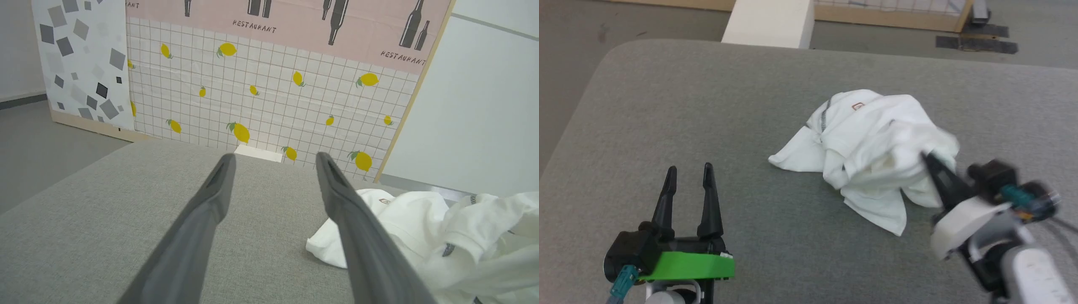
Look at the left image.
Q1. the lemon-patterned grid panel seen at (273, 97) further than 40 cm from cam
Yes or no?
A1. yes

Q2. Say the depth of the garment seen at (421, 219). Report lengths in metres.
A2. Close to 0.282 m.

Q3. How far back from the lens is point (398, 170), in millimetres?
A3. 1154 mm.

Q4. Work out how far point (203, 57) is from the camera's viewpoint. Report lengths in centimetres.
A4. Point (203, 57) sits about 90.9 cm away.

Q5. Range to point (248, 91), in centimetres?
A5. Looks like 93.7 cm.

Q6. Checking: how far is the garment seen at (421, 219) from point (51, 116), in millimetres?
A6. The distance is about 1834 mm.

